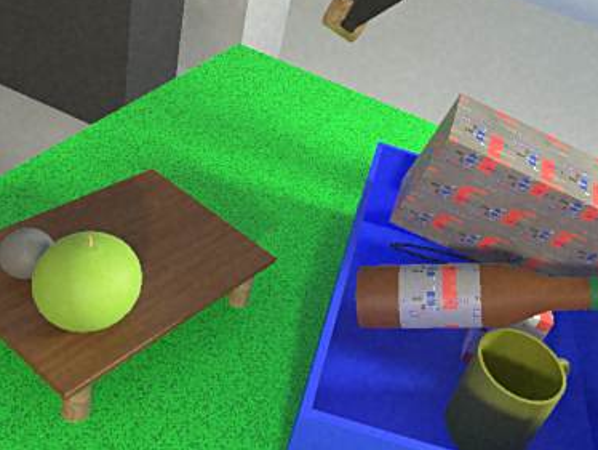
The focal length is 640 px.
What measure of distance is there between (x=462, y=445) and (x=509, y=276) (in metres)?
0.162

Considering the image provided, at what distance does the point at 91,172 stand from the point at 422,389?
46.9 centimetres

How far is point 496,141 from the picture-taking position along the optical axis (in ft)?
1.807

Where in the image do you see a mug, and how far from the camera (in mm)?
[494,410], 551 mm

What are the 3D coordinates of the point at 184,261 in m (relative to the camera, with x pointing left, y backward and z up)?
(0.108, -0.638, -0.034)

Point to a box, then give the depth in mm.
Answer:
[533,200], 563 mm

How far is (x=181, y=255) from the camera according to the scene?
64.4 cm

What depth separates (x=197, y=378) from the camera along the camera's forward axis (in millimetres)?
614

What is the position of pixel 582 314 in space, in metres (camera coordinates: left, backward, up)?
(-0.336, -0.736, -0.108)

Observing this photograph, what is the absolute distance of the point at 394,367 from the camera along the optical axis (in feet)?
2.164

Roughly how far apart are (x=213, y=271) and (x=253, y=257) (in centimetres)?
4.6

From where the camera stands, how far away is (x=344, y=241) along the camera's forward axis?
80.4 centimetres

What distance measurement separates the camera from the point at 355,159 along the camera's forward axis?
956 millimetres

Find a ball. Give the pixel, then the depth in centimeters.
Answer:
(23, 252), 56.0 centimeters

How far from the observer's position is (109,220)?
2.176 ft

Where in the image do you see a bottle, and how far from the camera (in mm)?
(467, 295), 576 mm

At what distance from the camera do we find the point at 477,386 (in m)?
0.562

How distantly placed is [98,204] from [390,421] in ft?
1.179
